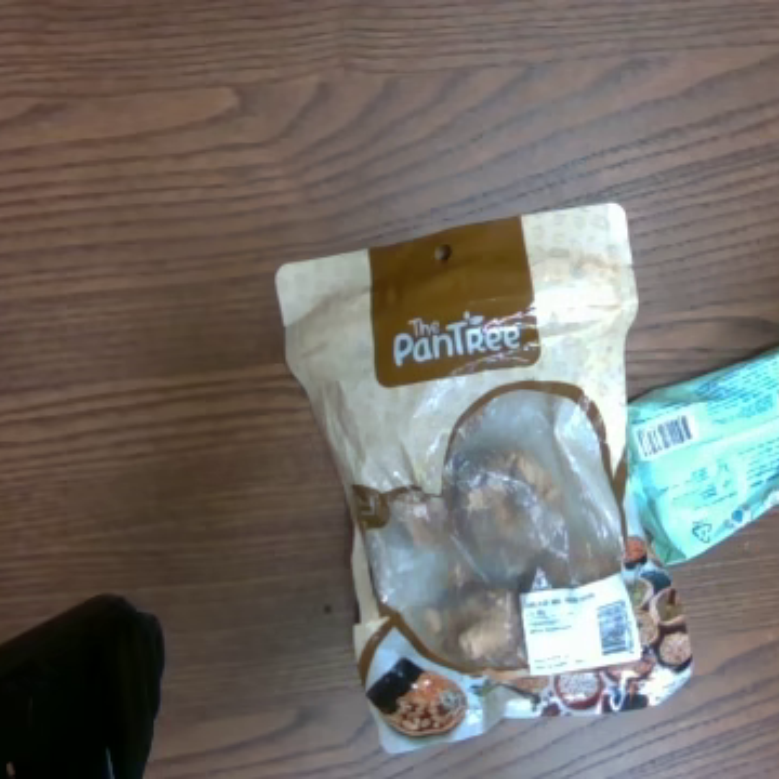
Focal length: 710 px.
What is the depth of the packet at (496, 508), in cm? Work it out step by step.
True span ≈ 21.4 cm
Opposite edges: (445, 232), (535, 715)
Span in pixels = √((535 - 445)² + (715 - 232)²) = 491 px
Depth = focal length · true span / span in pixels = 710 · 21.4 / 491 = 30.9 cm
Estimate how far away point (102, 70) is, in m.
0.301
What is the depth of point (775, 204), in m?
0.338
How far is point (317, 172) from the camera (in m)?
0.314
